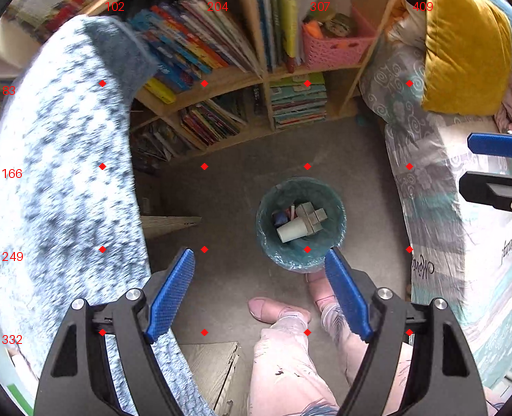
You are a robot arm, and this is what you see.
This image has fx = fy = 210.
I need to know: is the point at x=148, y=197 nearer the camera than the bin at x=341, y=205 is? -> no
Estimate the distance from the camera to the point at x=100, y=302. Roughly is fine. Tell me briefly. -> It's about 6 inches away.
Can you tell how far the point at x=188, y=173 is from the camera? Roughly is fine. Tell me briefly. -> It's 34 inches away.
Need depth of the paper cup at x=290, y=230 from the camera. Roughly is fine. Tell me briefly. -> It's about 27 inches away.
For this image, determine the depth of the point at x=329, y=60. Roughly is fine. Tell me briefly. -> Somewhere near 16 inches.
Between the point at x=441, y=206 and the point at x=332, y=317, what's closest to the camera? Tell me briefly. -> Looks like the point at x=441, y=206.
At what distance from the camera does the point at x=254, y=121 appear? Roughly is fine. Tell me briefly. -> That's 33 inches.
